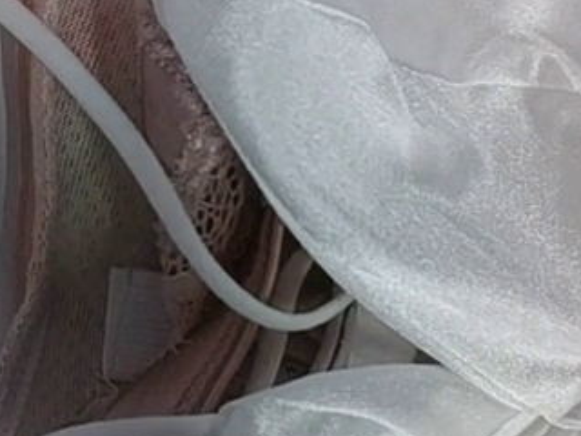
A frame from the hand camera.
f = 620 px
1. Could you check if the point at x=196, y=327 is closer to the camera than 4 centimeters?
no
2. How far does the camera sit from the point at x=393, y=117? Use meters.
Its depth is about 0.105 meters.
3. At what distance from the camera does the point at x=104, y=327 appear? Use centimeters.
It's 11.5 centimeters away.
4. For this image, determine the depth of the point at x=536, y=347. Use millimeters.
Approximately 122 millimeters.
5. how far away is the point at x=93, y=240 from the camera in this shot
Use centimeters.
It's 11.2 centimeters away.
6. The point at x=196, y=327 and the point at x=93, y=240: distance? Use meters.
Around 0.028 meters.
